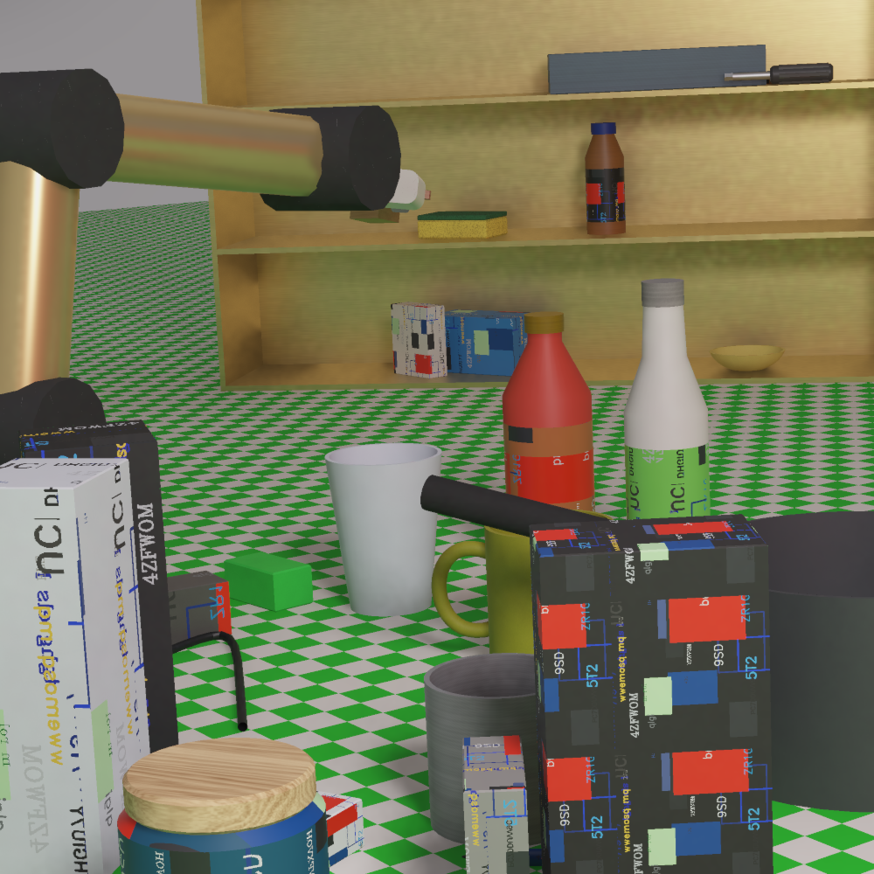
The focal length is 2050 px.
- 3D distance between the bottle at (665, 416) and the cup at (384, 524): 0.21 metres.
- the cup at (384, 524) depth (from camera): 1.46 metres.
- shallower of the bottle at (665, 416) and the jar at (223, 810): The jar.
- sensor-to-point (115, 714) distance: 1.03 metres.
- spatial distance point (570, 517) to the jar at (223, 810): 0.42 metres.
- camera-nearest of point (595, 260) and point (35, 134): Point (35, 134).
